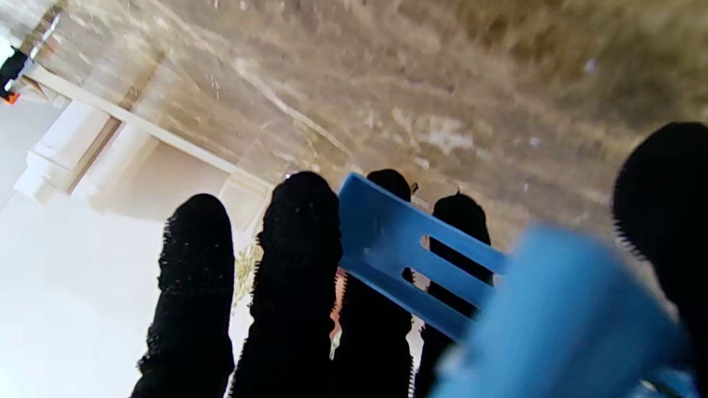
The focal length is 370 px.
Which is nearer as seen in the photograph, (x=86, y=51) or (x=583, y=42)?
(x=583, y=42)

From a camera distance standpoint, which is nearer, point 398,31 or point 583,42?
point 583,42

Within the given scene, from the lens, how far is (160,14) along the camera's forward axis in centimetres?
17.6

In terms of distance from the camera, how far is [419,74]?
0.120 meters

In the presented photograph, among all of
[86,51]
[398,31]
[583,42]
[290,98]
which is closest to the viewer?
[583,42]

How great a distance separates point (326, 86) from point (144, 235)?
1.735 feet

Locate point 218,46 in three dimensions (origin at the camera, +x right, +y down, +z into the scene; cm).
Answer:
(-6.3, -7.1, 17.7)

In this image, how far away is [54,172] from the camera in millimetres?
606

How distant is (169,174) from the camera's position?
1.962ft

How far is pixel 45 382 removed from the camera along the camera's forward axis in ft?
1.744

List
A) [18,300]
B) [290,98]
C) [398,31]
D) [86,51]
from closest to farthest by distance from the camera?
[398,31]
[290,98]
[86,51]
[18,300]

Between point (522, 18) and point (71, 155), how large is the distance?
0.728 metres

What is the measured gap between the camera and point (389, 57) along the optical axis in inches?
4.74

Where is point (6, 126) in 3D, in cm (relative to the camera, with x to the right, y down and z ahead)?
(-58.7, -12.3, 63.3)

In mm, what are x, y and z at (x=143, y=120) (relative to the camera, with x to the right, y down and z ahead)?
(-289, -108, 519)

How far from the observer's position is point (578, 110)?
0.329ft

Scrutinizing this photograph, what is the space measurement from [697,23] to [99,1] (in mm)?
246

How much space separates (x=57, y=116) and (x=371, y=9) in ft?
2.417

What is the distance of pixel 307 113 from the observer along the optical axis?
0.200m

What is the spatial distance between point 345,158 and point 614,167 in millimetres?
151

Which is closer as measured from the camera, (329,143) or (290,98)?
(290,98)

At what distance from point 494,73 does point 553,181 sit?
59mm

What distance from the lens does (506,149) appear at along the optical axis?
0.135m
